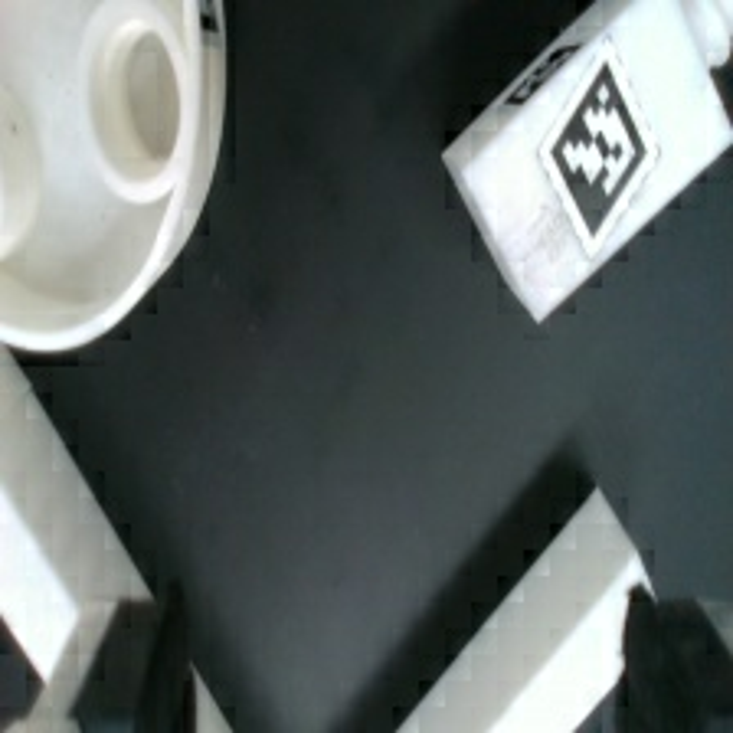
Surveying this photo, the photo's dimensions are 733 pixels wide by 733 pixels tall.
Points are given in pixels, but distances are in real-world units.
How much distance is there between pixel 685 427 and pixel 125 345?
21.2 cm

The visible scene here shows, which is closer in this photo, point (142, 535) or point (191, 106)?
point (191, 106)

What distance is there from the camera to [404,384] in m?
0.194

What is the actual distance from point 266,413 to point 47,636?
8.2cm

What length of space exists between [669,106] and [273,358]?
0.441ft

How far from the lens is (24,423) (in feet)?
0.587

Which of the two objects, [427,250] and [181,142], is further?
[427,250]

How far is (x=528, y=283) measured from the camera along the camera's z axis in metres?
0.153

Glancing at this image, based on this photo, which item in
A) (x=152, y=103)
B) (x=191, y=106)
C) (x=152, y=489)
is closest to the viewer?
(x=191, y=106)

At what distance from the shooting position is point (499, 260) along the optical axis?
0.168 meters

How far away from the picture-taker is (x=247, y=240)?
0.183 meters

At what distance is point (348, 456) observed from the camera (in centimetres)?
19.8

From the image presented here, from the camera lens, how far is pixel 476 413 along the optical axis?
19.7cm

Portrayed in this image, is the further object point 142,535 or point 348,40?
point 142,535

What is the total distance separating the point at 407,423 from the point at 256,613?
7.4cm

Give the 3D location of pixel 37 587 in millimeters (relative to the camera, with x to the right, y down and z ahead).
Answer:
(-108, 41, 168)

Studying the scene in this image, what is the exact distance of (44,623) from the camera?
17.0cm

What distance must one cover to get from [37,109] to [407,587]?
160 mm

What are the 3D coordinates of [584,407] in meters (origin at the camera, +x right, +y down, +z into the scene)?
(0.082, 0.010, 0.199)

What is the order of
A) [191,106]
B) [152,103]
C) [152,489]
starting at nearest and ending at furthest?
[191,106]
[152,103]
[152,489]

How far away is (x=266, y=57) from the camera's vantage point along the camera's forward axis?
0.173m

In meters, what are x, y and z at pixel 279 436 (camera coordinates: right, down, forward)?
(-0.035, 0.016, 0.195)

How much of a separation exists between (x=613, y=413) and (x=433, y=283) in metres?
0.077
